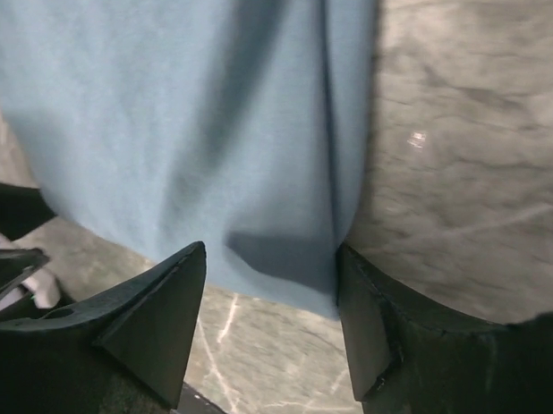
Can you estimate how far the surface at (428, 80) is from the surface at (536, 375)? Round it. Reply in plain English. approx 3 in
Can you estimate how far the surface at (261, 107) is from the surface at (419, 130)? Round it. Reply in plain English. approx 2 in
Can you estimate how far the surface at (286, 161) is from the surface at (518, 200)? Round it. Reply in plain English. approx 3 in
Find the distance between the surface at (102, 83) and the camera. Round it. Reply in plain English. Roughly 7 in.
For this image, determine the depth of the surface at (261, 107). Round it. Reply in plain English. The depth is 5 in.
